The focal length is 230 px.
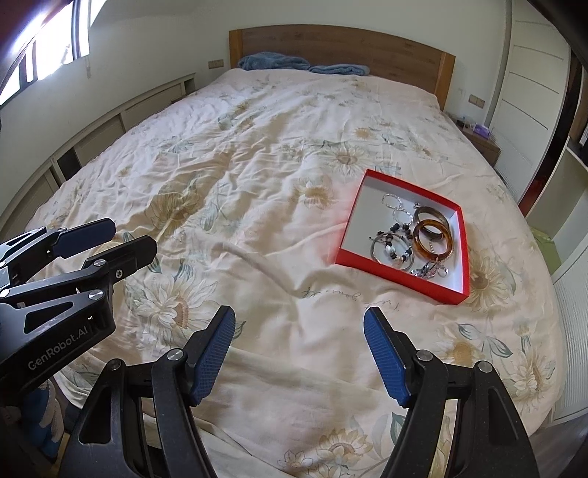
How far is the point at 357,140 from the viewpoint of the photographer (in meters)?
0.556

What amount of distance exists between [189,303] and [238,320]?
0.068 metres

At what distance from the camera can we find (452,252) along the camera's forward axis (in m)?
0.330

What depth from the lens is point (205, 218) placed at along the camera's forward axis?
0.363 meters

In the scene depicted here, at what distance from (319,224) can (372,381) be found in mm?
245

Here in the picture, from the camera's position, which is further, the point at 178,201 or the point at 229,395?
the point at 178,201

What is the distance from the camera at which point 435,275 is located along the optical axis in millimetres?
304

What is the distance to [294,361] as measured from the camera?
22.4cm

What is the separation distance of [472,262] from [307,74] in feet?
4.636

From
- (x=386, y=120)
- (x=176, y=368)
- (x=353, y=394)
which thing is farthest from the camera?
(x=386, y=120)

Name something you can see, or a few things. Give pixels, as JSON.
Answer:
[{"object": "silver chain", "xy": [395, 204]}, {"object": "beaded bracelet", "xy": [395, 250]}]

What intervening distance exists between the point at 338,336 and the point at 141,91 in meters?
2.027

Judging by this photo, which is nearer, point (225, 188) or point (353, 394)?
point (353, 394)

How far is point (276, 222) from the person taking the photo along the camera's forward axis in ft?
1.186

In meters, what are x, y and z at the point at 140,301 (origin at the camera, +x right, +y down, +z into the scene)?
(-0.214, 0.069, 0.246)

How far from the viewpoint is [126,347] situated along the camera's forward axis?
0.211 meters

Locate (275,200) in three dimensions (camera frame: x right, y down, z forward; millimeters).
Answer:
(-44, -90, 397)

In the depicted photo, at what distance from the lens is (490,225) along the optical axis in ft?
1.181
